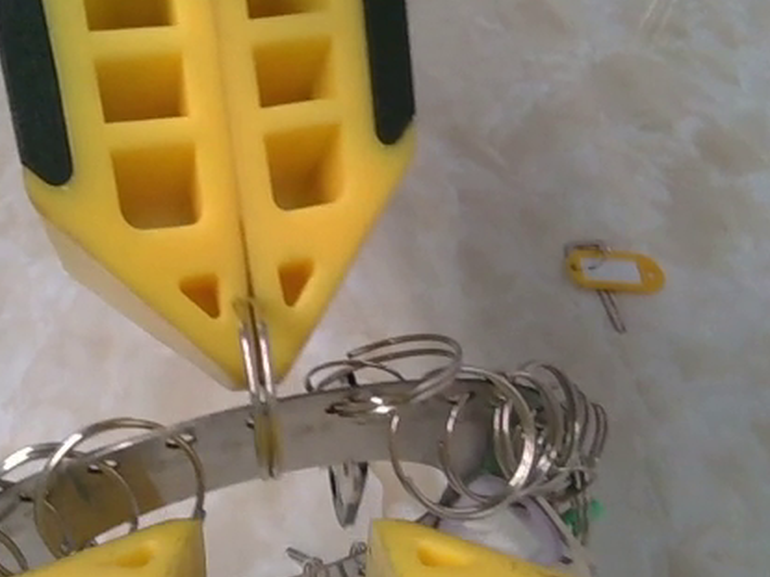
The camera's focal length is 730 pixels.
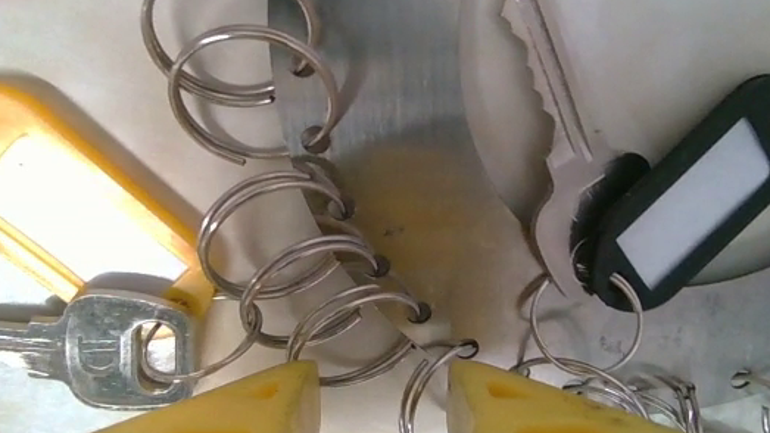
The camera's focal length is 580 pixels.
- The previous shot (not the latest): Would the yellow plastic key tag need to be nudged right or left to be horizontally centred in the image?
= left
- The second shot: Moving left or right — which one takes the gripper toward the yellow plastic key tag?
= left
